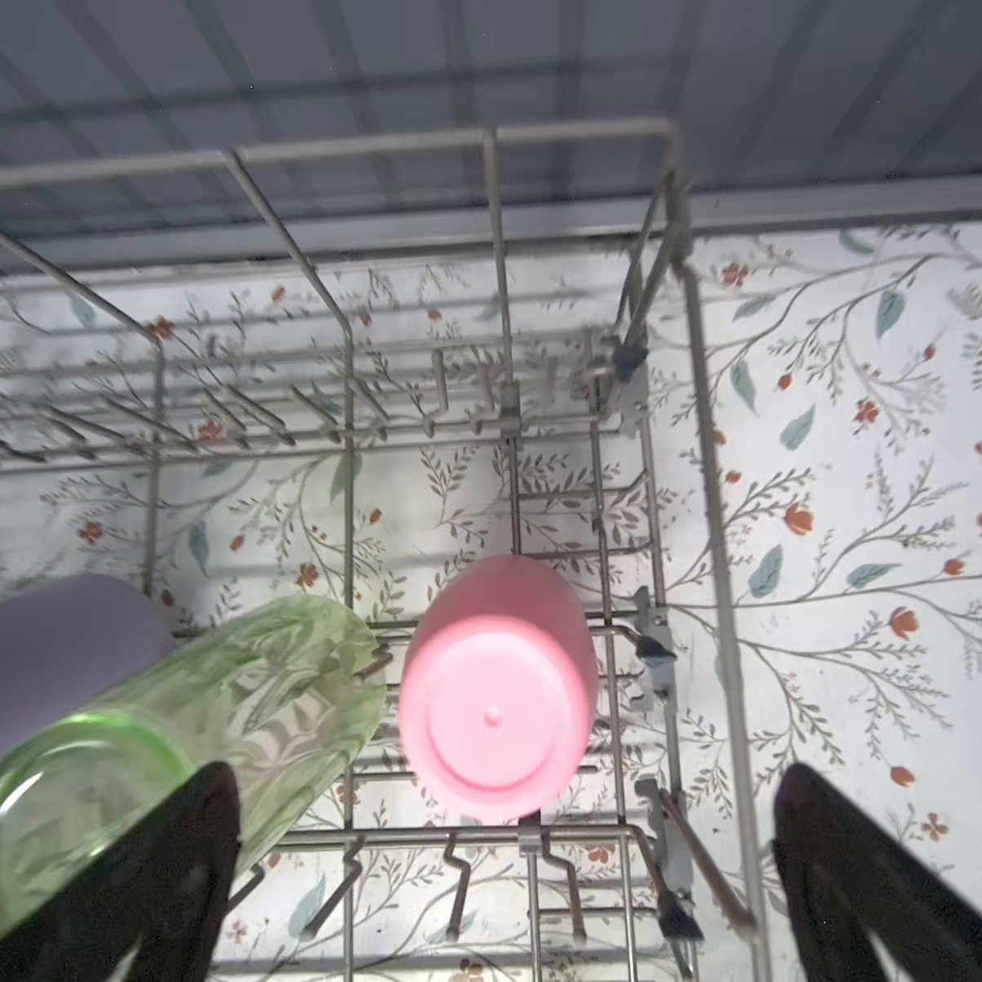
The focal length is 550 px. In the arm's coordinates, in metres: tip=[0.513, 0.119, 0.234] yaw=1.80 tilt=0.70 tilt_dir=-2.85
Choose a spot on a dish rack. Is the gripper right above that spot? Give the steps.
Dish rack: pixel (484, 394)
Where the gripper would land: (515, 716)
Offset right in the picture ≈ -0.022 m
Offset up in the picture ≈ 0.153 m
Picture right, in the arm's axes = (cos(yaw), sin(yaw)) = (cos(1.80), sin(1.80)) = (-0.227, 0.974)
Picture up, in the arm's axes = (-sin(yaw), cos(yaw)) = (-0.974, -0.227)
Move = offset right * picture right + offset up * picture up = -0.022 * (-0.227, 0.974) + 0.153 * (-0.974, -0.227) = (-0.144, -0.056) m
Goal = tip + move = (0.513, 0.119) + (-0.144, -0.056) = (0.369, 0.063) m
Distance to move = sqrt((-0.144)^2 + (-0.056)^2) = 0.155 m
Lined up (within 0.02 m)? 0.155 >= 0.02, so no
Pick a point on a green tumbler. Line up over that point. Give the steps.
Green tumbler: pixel (260, 700)
Where the gripper would land: (515, 716)
Offset right in the picture ≈ -0.080 m
Offset up in the picture ≈ 0.004 m
Picture right, in the arm's axes = (cos(yaw), sin(yaw)) = (cos(1.80), sin(1.80)) = (-0.227, 0.974)
Picture up, in the arm's axes = (-sin(yaw), cos(yaw)) = (-0.974, -0.227)
Move = offset right * picture right + offset up * picture up = -0.080 * (-0.227, 0.974) + 0.004 * (-0.974, -0.227) = (0.014, -0.079) m
Goal = tip + move = (0.513, 0.119) + (0.014, -0.079) = (0.527, 0.040) m
Distance to move = sqrt(0.014^2 + (-0.079)^2) = 0.080 m
Already lined up (within 0.02 m)? 0.080 >= 0.02, so no
